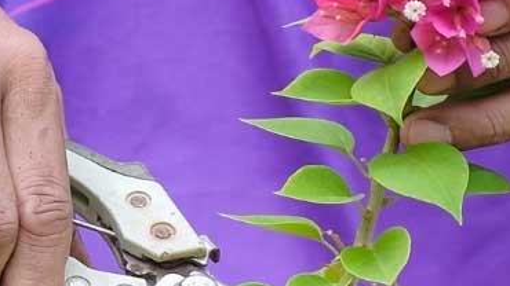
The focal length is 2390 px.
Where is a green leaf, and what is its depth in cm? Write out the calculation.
Position in the image: (309, 131)
Opposite edges: (241, 120), (353, 140)
Size in the image = sqrt((353 - 241)^2 + (140 - 120)^2) = 114 px
True size: about 3.6 cm
Depth = focal length * true size / size in the image = 2390 * 3.6 / 114 = 75.5 cm
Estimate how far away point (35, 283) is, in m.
0.75
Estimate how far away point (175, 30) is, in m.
1.01
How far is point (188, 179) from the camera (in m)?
0.98
